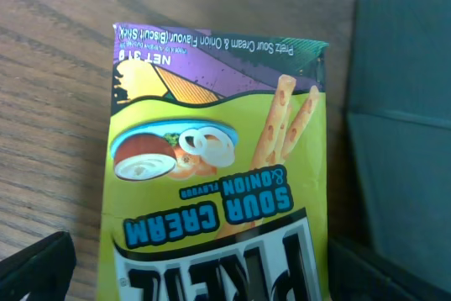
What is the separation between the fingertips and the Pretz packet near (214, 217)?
Approx. 1.9 centimeters.

